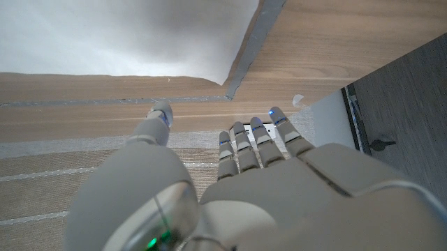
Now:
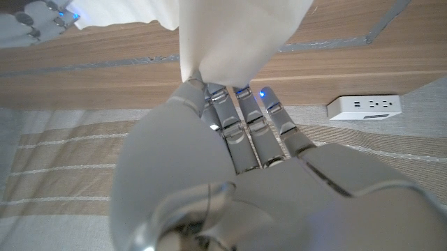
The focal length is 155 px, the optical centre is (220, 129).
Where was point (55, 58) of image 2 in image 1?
out of view
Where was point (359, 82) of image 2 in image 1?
[242, 117]
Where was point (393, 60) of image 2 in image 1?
[255, 107]
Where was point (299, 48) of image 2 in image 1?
[175, 100]
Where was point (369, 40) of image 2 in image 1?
[229, 98]
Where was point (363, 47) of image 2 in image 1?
[228, 101]
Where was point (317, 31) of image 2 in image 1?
[183, 92]
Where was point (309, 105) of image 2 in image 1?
[215, 130]
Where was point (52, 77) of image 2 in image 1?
out of view
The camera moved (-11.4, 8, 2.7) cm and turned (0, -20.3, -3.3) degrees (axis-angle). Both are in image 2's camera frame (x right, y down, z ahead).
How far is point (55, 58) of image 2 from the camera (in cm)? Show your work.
Match in image 1: out of view, so can't triangulate
Depth: about 33.7 cm
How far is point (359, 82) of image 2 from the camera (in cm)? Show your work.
Match in image 1: (242, 117)
Lens distortion: small
Without the rotation = (242, 117) rotated by (0, 20.3, 3.3) degrees = (304, 119)
Disparity in x = 304 - 359 = -55 px
Pixels from centre = 304 - 220 = 84 px
Depth = (focal length * move right - pixels from centre * move ahead) / disparity = (155 * (-11.4) - 84 * 2.7) / (-55) = (-1767 - 226.8) / (-55) = -1993.8 / (-55) = 36.3 cm
